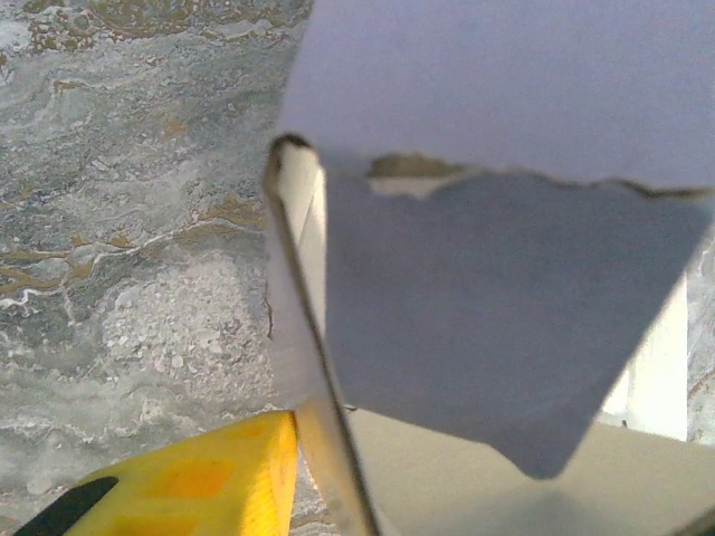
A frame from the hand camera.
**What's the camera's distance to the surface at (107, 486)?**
About 6.1 centimetres

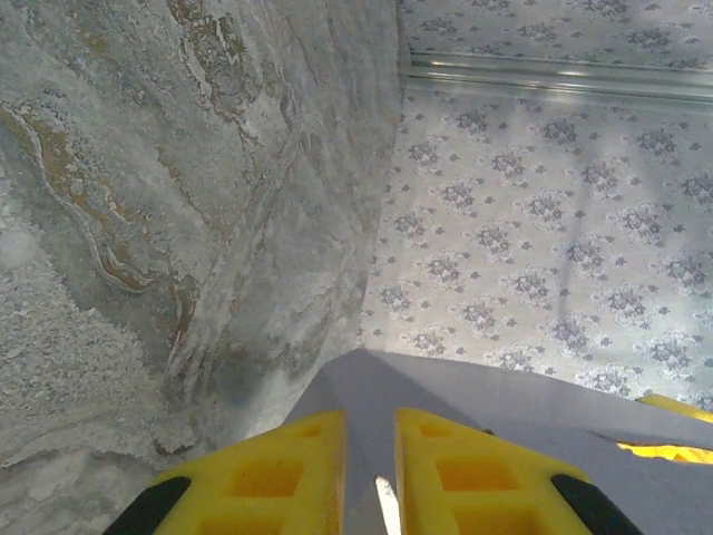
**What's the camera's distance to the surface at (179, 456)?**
About 24.6 centimetres

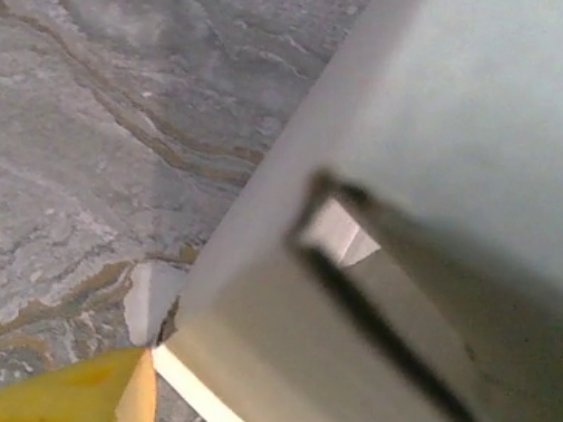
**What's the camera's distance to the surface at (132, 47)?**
About 16.0 centimetres

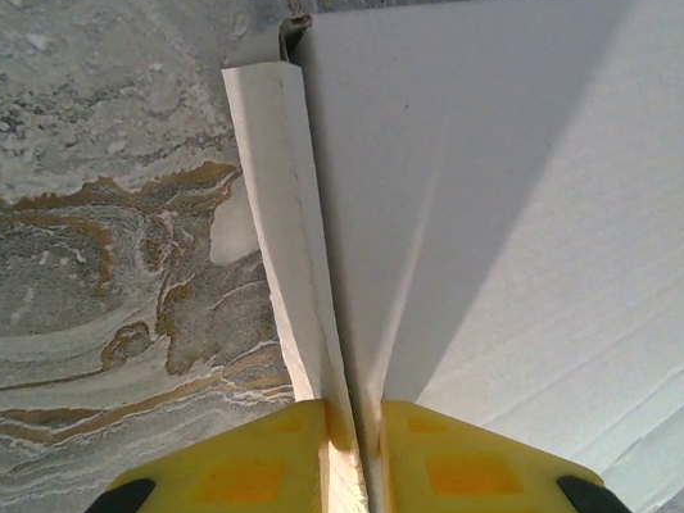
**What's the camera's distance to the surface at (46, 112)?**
About 7.9 centimetres

